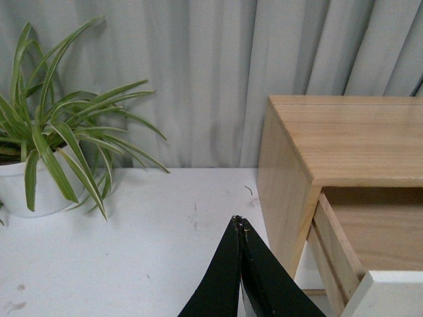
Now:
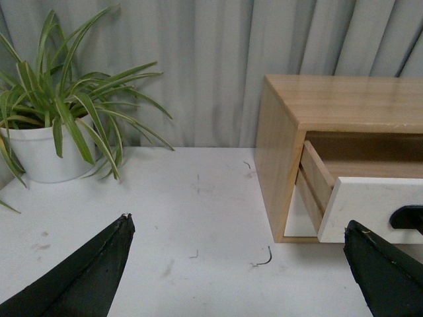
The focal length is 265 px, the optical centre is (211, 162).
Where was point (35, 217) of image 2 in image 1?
[11, 263]
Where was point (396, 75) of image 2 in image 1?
[413, 93]
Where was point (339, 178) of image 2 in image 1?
[370, 273]
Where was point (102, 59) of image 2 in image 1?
[86, 76]
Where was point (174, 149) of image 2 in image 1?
[169, 171]
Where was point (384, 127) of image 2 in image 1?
[415, 180]
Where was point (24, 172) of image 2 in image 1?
[2, 204]
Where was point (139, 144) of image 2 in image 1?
[132, 165]
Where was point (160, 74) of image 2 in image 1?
[151, 92]
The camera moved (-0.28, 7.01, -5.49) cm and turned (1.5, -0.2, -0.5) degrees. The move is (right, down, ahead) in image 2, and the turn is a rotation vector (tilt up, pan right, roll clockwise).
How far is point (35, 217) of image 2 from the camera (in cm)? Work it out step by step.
In image 1: (11, 263)
Lens distortion: small
Without the rotation = (11, 263) rotated by (-1.5, 0.2, 0.5) degrees = (9, 269)
Disparity in y = 269 − 217 = 52 px
Pixels from centre = 269 − 162 = 107 px
Depth = (focal length × move down − pixels from centre × move ahead) / disparity = (265 × 7.01 − 107 × (-5.49)) / 52 = (1857.65 − (-587.43)) / 52 = 2445.08 / 52 = 47.0 cm
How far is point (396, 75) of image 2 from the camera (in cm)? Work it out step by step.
In image 1: (413, 93)
Lens distortion: small
Without the rotation = (413, 93) rotated by (-1.5, 0.2, 0.5) degrees = (414, 102)
Disparity in y = 102 − 75 = 27 px
Pixels from centre = 102 − 162 = -60 px
Depth = (focal length × move down − pixels from centre × move ahead) / disparity = (265 × 7.01 − (-60) × (-5.49)) / 27 = (1857.65 − 329.4) / 27 = 1528.25 / 27 = 56.6 cm
